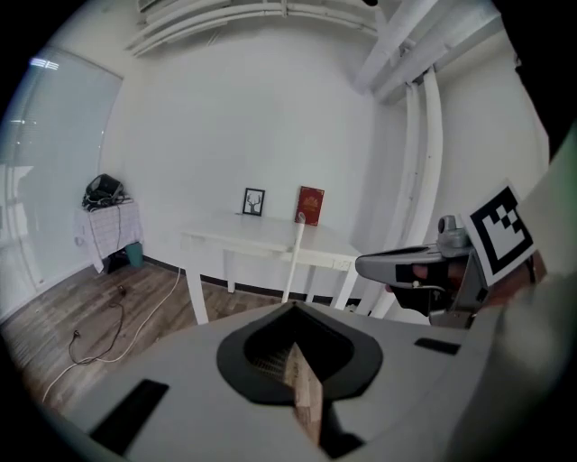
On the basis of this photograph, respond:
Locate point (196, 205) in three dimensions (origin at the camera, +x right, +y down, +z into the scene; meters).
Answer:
(-0.812, -0.240, 1.030)

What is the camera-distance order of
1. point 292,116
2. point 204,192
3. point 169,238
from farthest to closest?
point 169,238
point 204,192
point 292,116

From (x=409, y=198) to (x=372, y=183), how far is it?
0.395m

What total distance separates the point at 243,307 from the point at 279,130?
1452mm

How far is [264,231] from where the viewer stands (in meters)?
0.642

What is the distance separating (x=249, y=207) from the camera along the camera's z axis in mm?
1024

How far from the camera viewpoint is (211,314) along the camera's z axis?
2.906 ft

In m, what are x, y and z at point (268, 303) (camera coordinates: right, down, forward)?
(-0.205, 0.639, 1.142)

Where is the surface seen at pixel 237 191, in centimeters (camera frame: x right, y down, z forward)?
(-41.9, -32.5, 100.5)

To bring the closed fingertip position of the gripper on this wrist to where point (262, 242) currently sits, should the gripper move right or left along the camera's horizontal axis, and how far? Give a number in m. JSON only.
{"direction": "left", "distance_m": 0.111}

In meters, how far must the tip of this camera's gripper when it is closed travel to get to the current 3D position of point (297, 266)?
1.077

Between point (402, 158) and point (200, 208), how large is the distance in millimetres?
1808

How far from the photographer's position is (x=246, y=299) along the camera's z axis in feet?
3.742

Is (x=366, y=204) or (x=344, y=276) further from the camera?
(x=366, y=204)

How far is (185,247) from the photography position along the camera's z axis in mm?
524

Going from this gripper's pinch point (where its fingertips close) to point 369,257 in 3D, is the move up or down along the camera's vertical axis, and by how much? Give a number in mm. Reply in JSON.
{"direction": "up", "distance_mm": 21}

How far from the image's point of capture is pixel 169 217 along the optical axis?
41.68 inches

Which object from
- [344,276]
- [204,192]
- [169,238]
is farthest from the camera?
[169,238]

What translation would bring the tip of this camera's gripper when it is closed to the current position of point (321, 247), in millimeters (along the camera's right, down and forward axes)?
(117, 7, 440)

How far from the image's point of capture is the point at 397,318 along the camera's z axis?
74.1 cm

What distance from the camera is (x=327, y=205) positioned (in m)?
1.026

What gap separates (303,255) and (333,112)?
3.685ft

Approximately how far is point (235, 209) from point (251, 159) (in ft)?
1.354

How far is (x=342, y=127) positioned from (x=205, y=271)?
1746 mm

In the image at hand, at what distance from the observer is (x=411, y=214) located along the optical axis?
61.6cm

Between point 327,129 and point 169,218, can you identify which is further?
point 169,218

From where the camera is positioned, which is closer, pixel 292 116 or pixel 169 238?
pixel 292 116
